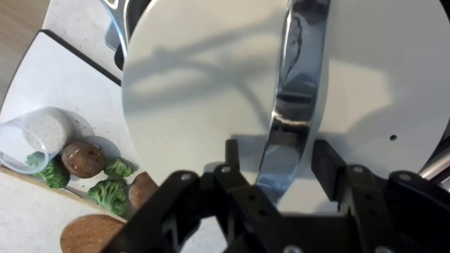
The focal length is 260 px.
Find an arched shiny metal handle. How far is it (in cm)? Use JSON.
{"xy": [307, 14], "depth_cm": 11.4}
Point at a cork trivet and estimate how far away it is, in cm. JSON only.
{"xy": [88, 233], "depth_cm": 45.2}
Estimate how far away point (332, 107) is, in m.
0.15
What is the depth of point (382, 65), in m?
0.14
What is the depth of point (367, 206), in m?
0.09
